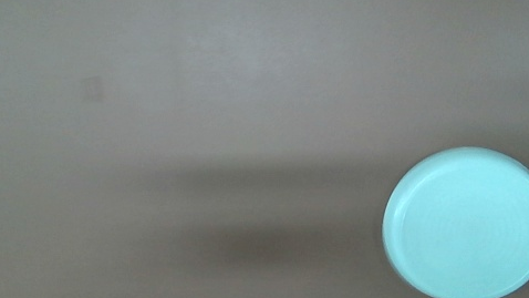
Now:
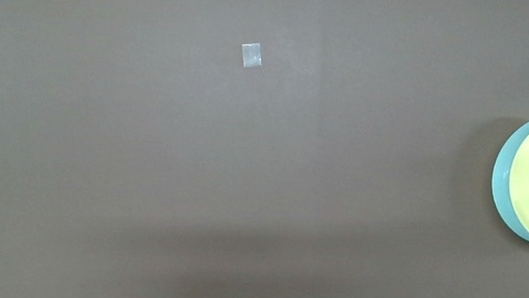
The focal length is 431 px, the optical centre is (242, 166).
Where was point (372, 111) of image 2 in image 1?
[234, 158]
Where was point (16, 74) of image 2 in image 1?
out of view
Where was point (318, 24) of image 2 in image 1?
[164, 60]
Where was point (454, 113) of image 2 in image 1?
[329, 157]
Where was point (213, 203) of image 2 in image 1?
[62, 266]
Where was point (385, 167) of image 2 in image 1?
[254, 221]
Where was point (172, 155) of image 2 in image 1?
[10, 215]
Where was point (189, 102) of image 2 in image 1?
[23, 155]
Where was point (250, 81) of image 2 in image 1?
[90, 129]
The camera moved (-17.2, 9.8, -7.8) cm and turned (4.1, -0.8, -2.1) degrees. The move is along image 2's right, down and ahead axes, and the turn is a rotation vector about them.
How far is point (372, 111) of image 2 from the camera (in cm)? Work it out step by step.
Same point in image 1: (234, 158)
Lens distortion: small
With the camera's turn undone = (234, 158) rotated by (-4.1, 0.8, 2.1) degrees = (240, 189)
Disparity in x = 240 - 372 = -132 px
Pixels from centre = 240 - 242 = -2 px
Depth = (focal length · move right - pixels from centre · move ahead) / disparity = (431 · (-17.2) - (-2) · (-7.8)) / (-132) = (-7413.2 - 15.6) / (-132) = -7428.8 / (-132) = 56.3 cm
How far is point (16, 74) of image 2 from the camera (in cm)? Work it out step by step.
Same point in image 1: out of view, so can't triangulate
Estimated depth ≈ 57.0 cm
